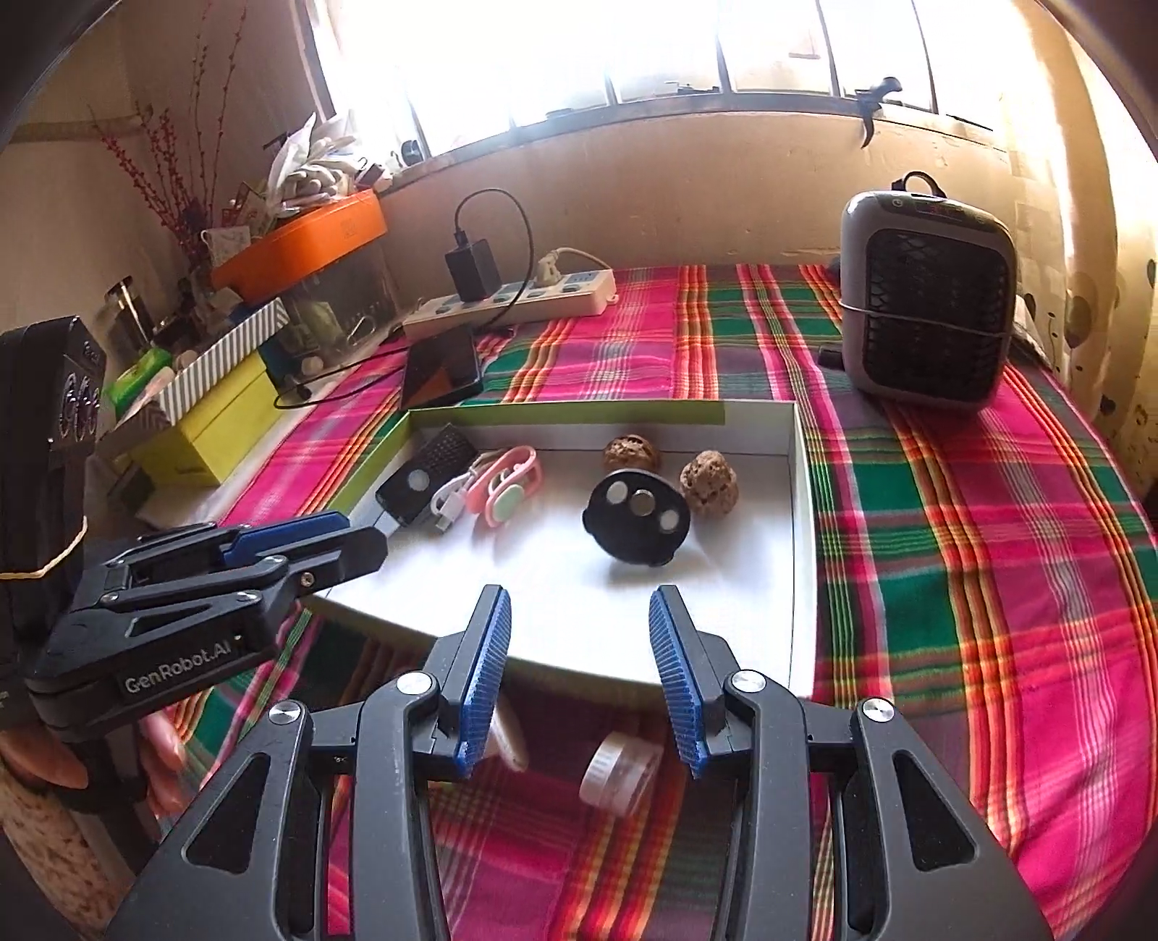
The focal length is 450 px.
(1) With the camera held level facing north, which way from centre lies the yellow box @ (210, 428), east or west?
Solution: West.
(2) If the photo were rotated 90 degrees clockwise, would the grey heater appear below or above the black round disc?
Solution: Below.
(3) If the image is given a quarter turn counterclockwise, would the grey heater end up below or above the black round disc?
Solution: Above.
(4) In pixel coordinates with the origin at the top-left and y increasing downward, which has the smaller y value: the grey heater or the black round disc?
Solution: The grey heater.
(5) Which of the grey heater or the black round disc survives longer if the picture is cropped downward from its top?
Solution: The black round disc.
